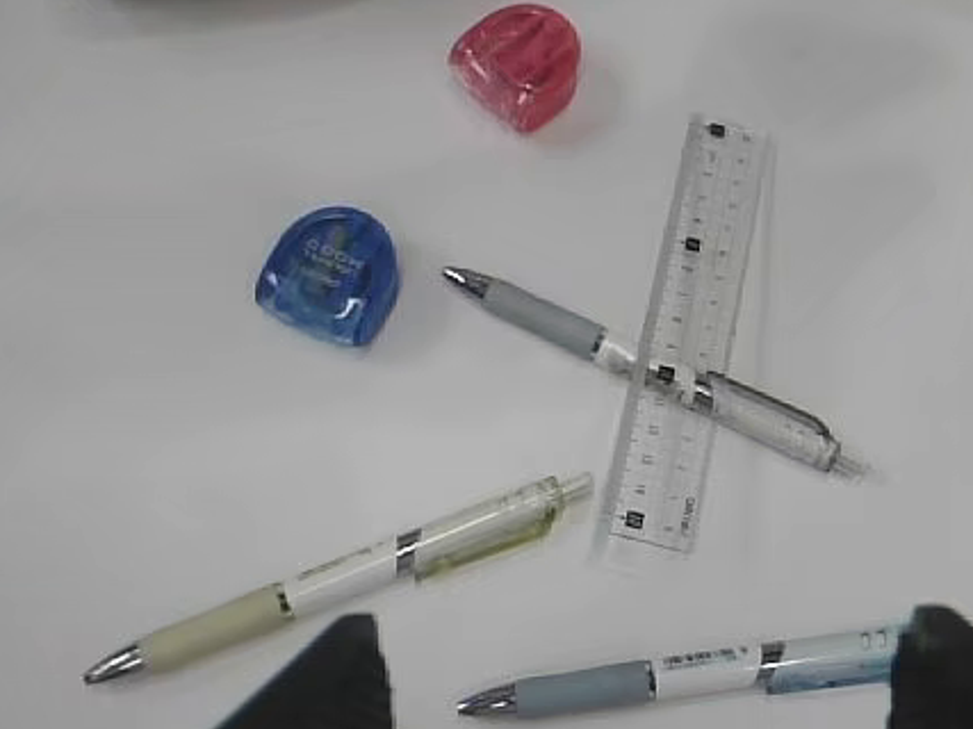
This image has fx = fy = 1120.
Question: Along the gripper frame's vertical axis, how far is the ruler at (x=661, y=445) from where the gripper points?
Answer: The up/down offset of the ruler at (x=661, y=445) from the tool axis, in the gripper's frame, is 83 mm down.

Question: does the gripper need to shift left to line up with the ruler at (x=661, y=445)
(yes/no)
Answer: No

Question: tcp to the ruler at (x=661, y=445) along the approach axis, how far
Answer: Along where the gripper points, the separation between its tips and the ruler at (x=661, y=445) is 217 mm.

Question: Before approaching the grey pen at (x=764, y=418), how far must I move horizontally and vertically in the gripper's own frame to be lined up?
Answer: Aligning the claw with the grey pen at (x=764, y=418) in the gripper's own frame takes 44 mm to the right and 76 mm down.

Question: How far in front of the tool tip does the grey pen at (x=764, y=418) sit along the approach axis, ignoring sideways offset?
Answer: In the gripper's forward direction, the gap from the tips to the grey pen at (x=764, y=418) measures 220 mm.

